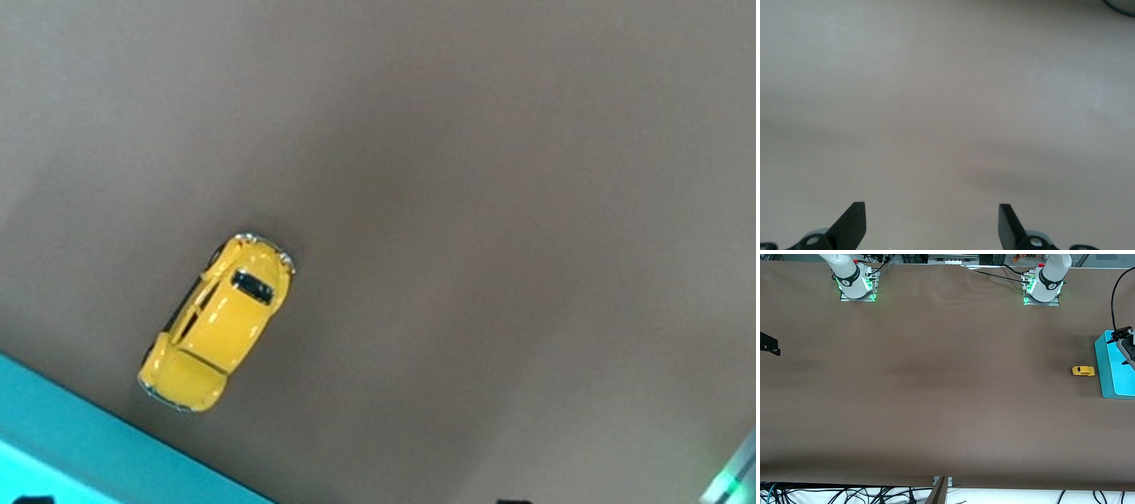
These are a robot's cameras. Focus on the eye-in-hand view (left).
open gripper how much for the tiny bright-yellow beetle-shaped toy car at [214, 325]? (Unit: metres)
0.044 m.
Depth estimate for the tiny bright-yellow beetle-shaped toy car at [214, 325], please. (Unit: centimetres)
37.8 cm.
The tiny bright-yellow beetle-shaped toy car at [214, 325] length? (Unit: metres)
0.100 m.
